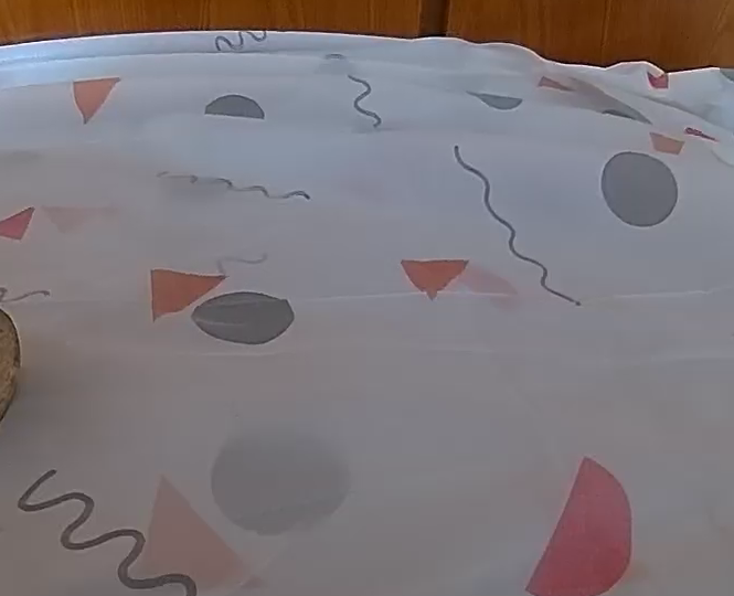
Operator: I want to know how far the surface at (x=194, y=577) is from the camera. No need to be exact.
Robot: The surface at (x=194, y=577) sits about 12 cm away.
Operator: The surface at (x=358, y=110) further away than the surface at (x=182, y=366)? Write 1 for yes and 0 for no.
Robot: 1
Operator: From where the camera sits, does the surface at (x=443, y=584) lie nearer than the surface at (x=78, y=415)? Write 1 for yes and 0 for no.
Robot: 1
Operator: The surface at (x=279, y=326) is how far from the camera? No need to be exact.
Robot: The depth is 20 cm.
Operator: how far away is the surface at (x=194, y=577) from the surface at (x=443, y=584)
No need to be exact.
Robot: My estimate is 5 cm.
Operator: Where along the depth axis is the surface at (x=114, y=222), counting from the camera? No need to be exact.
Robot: Maybe 25 cm.
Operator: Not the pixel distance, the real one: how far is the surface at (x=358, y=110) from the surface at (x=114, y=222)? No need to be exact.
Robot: 14 cm
